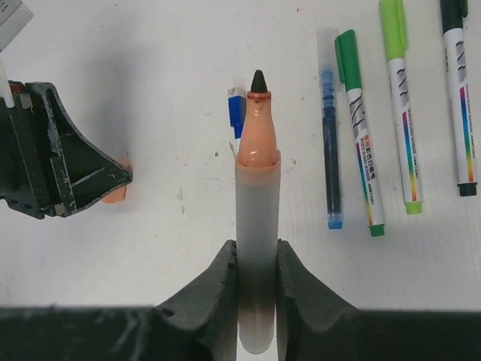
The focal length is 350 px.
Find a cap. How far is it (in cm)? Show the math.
Location: (391, 10)
Opposite edges: (383, 30), (405, 27)
Size in pixels = √((405 - 383)² + (30 - 27)²) = 22 px
Real size ≈ 1.3 cm
Distance from the camera = focal length × real size / size in pixels = 350 × 1.3 / 22 = 20.7 cm
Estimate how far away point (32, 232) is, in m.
0.430
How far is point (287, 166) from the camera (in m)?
0.263
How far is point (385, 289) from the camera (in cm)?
22.9
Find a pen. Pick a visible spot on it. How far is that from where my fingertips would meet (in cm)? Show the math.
Where the fingertips would meet: pixel (258, 248), depth ≈ 14.9 cm
Pen: pixel (346, 45), depth ≈ 23.2 cm
Forward = object depth - fingertip depth = 23.2 - 14.9 = 8.3 cm
Right of the fingertips ≈ 5.8 cm
Down from the fingertips ≈ -12.7 cm
Distance = √(forward² + right² + down²) = √(8.3² + 5.8² + (-12.7)²) = 16.2 cm
